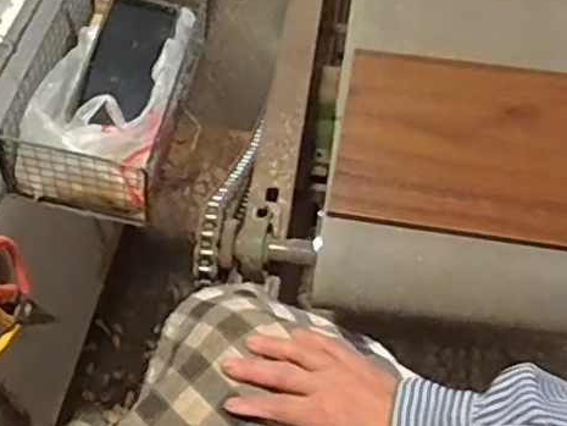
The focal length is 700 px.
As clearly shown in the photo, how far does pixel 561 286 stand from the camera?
2.342 ft

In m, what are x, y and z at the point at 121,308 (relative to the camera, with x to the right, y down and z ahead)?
(-0.334, 0.195, 1.448)

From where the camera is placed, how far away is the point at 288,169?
86.3 centimetres

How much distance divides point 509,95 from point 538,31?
8.42 inches

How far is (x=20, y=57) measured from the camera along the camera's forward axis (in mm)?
617

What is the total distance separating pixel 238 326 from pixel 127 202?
6.05 inches

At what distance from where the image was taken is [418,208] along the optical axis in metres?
0.72

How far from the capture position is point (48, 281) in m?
1.24

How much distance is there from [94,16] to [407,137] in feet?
1.22

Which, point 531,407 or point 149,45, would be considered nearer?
point 531,407

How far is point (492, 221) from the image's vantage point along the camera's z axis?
717 millimetres

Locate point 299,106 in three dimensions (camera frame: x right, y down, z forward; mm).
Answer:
(21, -139, 918)

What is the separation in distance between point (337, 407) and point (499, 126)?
1.324 feet

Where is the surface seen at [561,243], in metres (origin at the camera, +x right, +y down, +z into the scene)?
(0.277, 0.030, 0.706)

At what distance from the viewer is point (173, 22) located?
2.434 feet

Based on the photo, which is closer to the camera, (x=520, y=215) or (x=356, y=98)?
(x=520, y=215)

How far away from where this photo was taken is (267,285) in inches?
30.91

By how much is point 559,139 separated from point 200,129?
3.473 ft

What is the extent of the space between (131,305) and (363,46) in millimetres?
831

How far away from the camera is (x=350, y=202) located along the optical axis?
0.72 meters

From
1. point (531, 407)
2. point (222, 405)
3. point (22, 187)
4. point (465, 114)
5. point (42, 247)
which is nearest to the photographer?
point (531, 407)

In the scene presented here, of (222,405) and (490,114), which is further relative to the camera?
(490,114)

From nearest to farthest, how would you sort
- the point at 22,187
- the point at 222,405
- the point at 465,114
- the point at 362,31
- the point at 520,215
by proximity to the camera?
the point at 222,405, the point at 22,187, the point at 520,215, the point at 465,114, the point at 362,31
